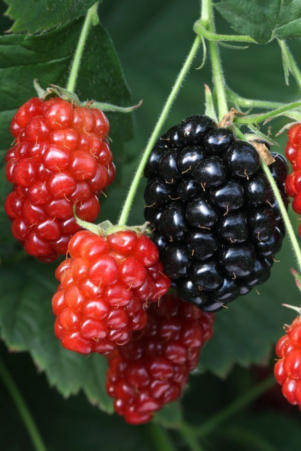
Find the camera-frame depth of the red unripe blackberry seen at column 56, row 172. Around 13.1 cm.
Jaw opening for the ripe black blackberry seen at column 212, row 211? Around 1.9 cm.
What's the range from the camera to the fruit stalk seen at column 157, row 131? Around 13.2 cm.
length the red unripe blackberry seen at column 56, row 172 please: Around 2.2 cm.
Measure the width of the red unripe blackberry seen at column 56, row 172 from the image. Around 1.5 cm.
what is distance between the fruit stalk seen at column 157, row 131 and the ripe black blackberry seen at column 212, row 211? Around 1.4 cm.
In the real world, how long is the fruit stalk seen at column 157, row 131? Around 2.8 cm.
